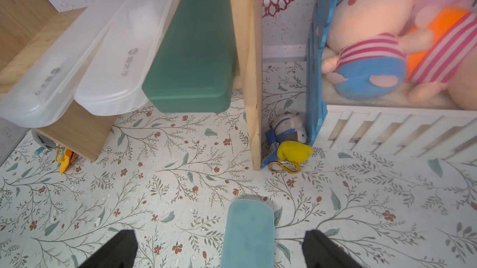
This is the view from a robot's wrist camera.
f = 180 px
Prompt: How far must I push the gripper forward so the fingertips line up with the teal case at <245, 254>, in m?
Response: 0.107

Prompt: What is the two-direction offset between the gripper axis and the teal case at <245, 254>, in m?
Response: right 0.038, down 0.177

